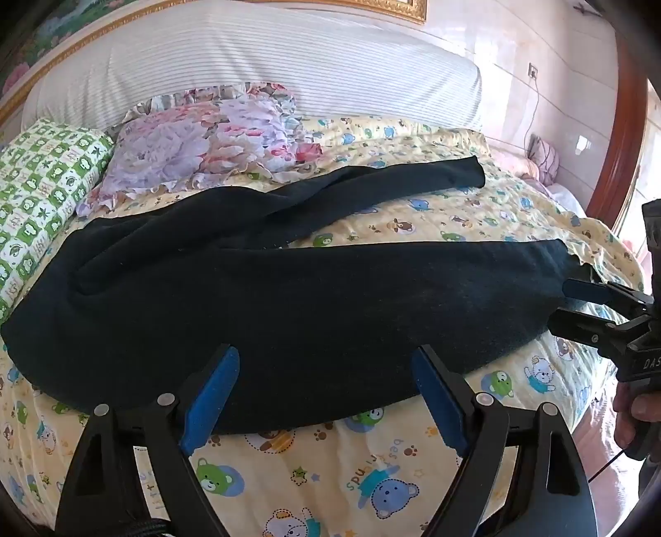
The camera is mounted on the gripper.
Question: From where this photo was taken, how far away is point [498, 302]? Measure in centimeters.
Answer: 17.9 cm

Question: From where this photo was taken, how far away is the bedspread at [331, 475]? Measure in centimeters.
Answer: 12.0 cm

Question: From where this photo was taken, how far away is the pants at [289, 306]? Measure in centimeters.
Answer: 18.5 cm

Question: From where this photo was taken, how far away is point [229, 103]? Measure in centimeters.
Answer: 40.0 cm

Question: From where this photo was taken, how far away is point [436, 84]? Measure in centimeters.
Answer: 55.5 cm

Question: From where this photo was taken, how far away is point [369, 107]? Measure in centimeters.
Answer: 55.6 cm

